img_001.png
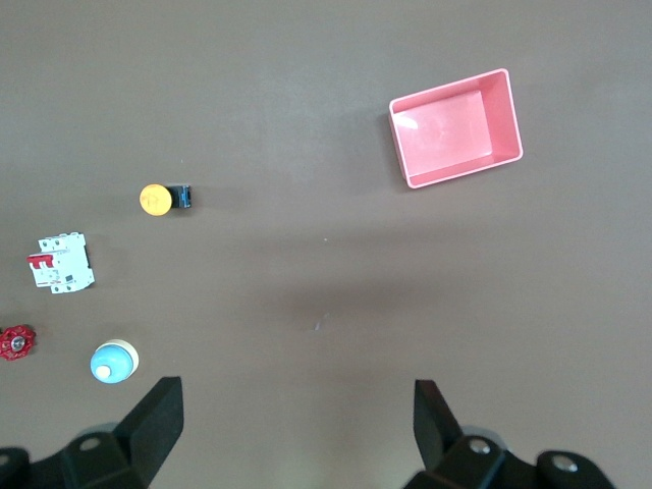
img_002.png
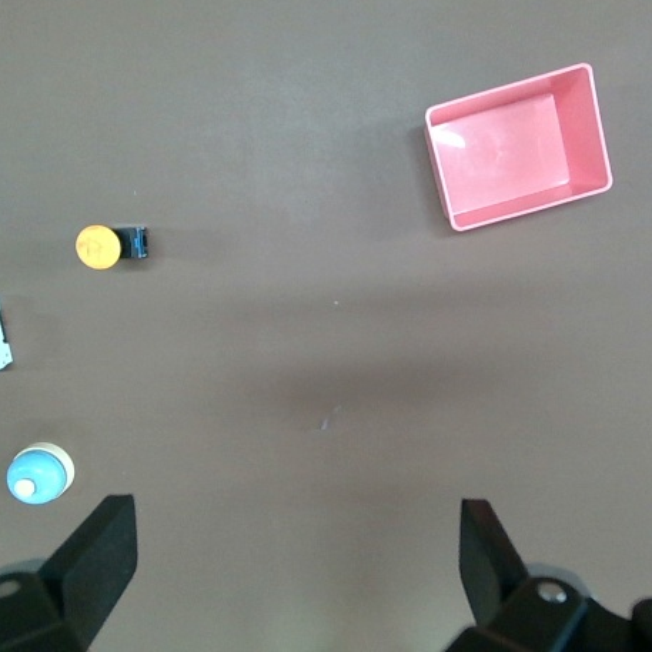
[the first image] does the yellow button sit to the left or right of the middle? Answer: Left.
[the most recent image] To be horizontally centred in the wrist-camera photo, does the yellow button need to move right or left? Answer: Right.
